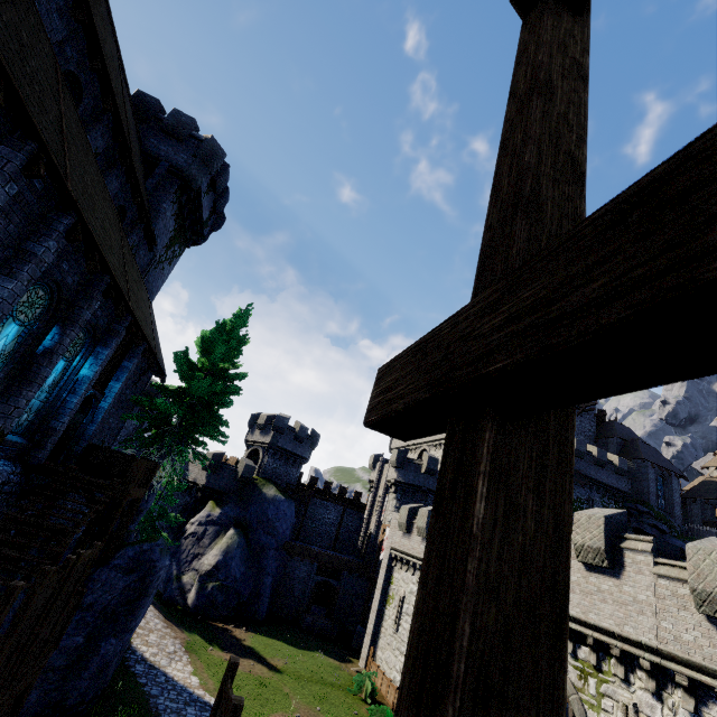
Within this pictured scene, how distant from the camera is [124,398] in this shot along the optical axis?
18.2 metres

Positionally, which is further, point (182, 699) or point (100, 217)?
point (182, 699)

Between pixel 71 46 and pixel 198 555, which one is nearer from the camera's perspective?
pixel 71 46

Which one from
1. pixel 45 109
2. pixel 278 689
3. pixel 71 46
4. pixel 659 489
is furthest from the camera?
pixel 659 489

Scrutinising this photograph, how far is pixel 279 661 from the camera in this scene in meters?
23.1

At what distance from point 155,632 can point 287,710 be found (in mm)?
8882

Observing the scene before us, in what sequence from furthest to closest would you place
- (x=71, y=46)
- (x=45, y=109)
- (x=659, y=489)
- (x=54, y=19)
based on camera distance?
(x=659, y=489) > (x=71, y=46) > (x=54, y=19) > (x=45, y=109)

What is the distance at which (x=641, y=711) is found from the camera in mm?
11359

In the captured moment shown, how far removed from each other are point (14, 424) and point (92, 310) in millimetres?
3689

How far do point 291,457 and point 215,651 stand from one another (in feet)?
65.5

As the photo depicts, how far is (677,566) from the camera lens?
1160 cm

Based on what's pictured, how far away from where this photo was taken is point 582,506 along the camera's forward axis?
3684 centimetres

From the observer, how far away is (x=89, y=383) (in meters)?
12.8

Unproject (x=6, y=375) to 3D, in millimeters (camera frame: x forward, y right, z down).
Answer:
(9219, -9060, 447)

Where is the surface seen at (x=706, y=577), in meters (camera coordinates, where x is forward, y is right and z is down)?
(10.43, 10.12, 6.37)

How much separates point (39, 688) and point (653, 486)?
52.9 metres

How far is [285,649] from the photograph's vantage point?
2516 centimetres

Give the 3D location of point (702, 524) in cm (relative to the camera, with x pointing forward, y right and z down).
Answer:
(4381, 4210, 2033)

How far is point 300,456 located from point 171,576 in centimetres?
1622

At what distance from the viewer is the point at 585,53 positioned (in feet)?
7.09

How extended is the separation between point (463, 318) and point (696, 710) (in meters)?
16.5

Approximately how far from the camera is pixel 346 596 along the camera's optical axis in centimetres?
3403
